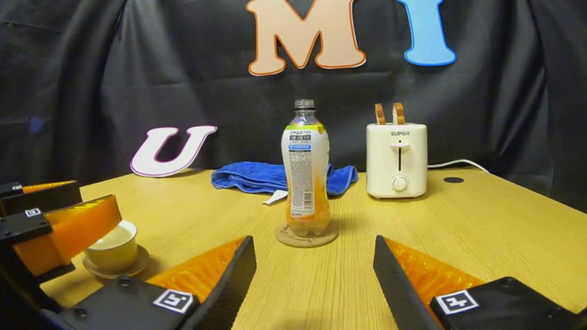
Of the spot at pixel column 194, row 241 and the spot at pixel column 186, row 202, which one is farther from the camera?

The spot at pixel column 186, row 202, it's more distant.

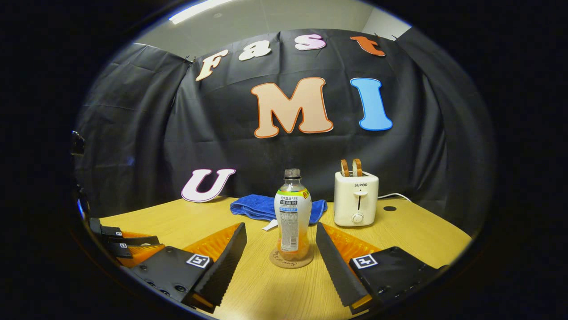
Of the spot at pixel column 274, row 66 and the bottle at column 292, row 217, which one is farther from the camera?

The spot at pixel column 274, row 66, it's more distant.

